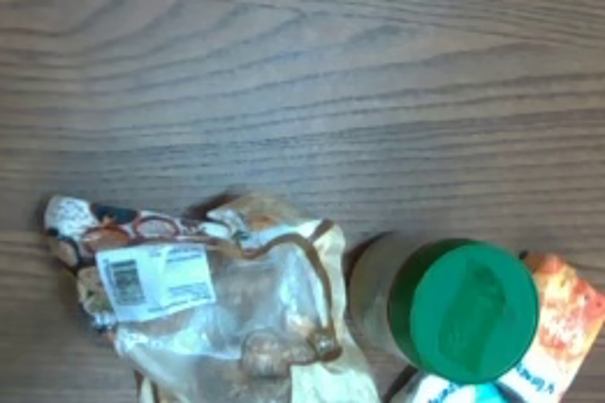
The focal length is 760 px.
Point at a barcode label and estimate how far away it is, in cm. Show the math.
Location: (154, 274)
Opposite edges: (106, 289), (206, 269)
Span in pixels = sqrt((206 - 106)^2 + (289 - 269)^2) = 102 px
True span ≈ 4.7 cm
Depth = focal length * true span / span in pixels = 760 * 4.7 / 102 = 35.0 cm
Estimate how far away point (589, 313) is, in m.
0.421
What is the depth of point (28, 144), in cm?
36.8
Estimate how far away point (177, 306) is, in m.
0.356
